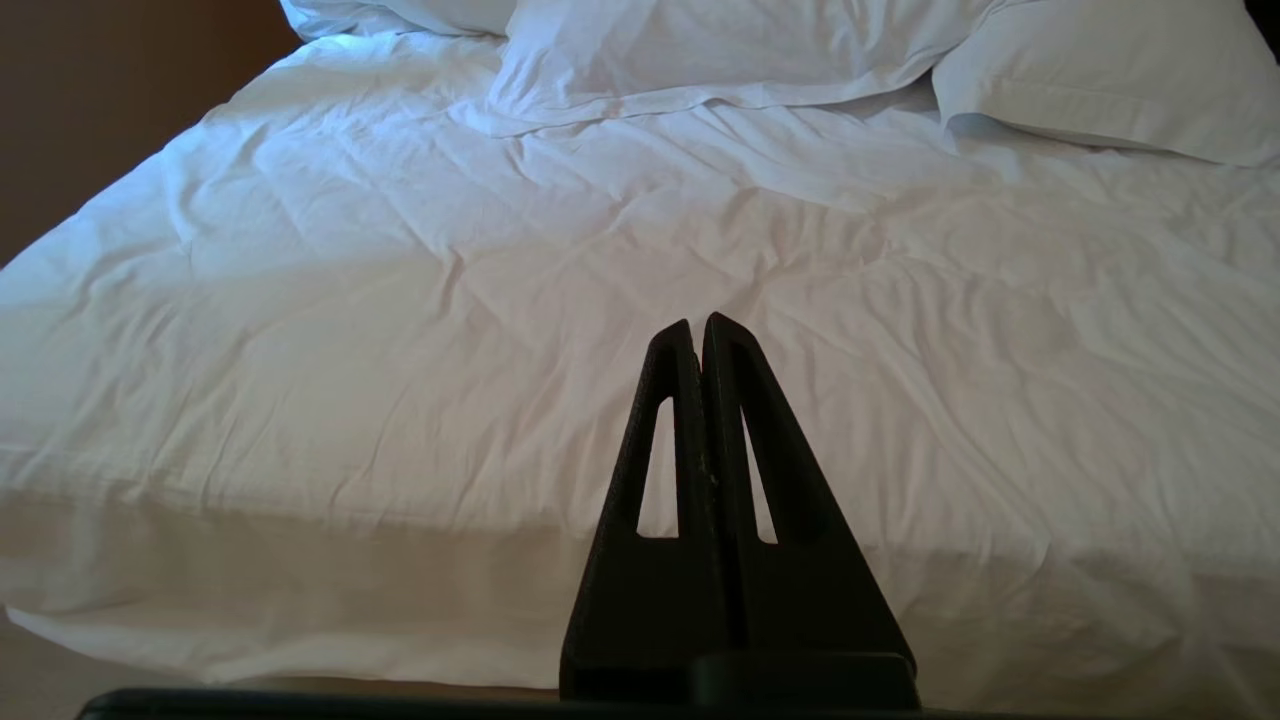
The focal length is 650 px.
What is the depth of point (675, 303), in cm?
61.1
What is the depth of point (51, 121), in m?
1.50
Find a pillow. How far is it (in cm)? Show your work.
Position in the image: (615, 58)
Opposite edges: (502, 67), (930, 67)
Size in pixels = 930 - 502 = 428 px
True size ~ 60.8 cm
Distance = focal length * true size / size in pixels = 650 * 60.8 / 428 = 92.3 cm
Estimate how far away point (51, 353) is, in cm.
58.2
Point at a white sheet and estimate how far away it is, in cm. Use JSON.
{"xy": [331, 323], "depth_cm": 60.2}
